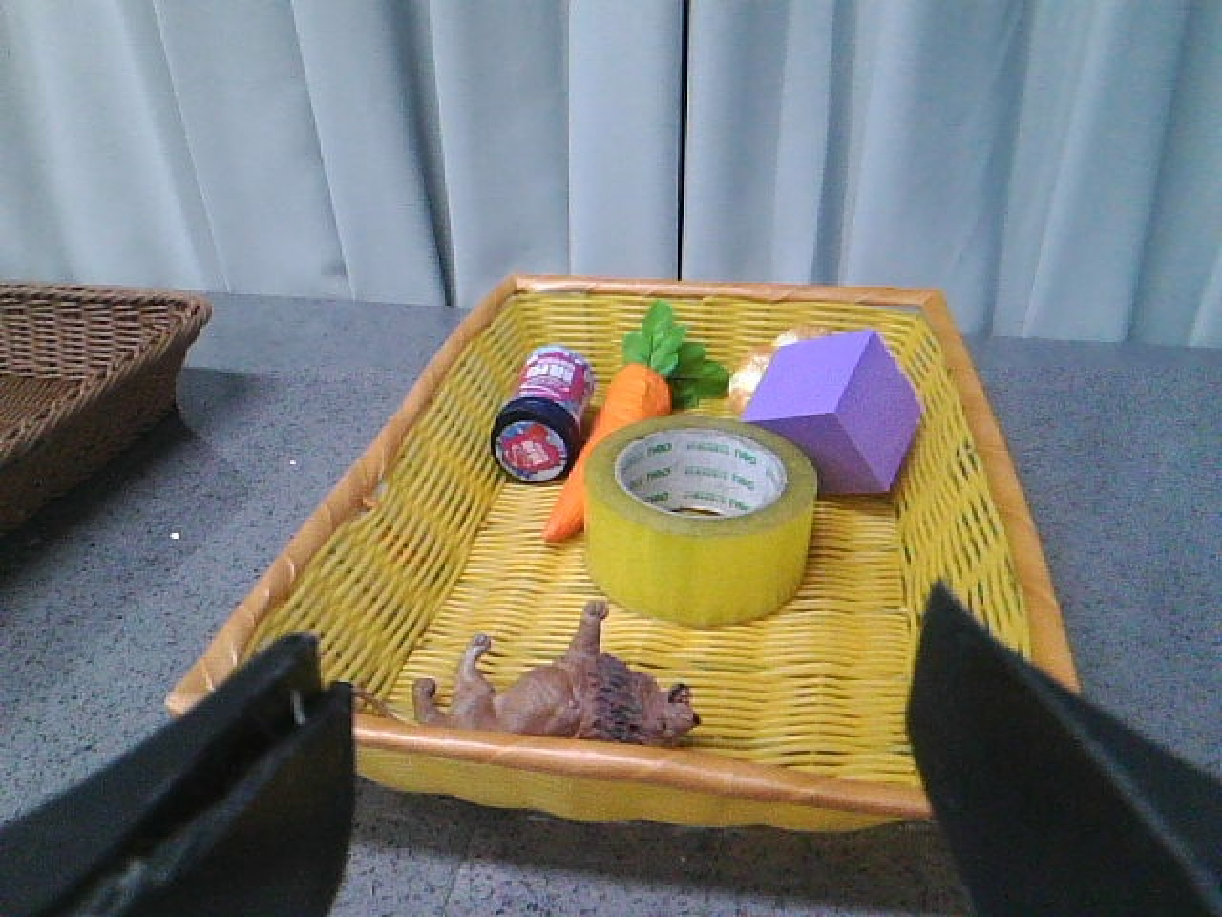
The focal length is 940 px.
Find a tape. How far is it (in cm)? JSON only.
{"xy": [697, 501], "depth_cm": 49.8}
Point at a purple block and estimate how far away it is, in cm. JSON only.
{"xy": [833, 392], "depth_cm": 46.0}
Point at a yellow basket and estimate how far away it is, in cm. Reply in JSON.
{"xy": [422, 554], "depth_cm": 44.9}
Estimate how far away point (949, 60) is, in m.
0.628
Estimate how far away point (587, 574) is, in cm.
46.4
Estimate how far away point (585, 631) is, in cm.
37.1
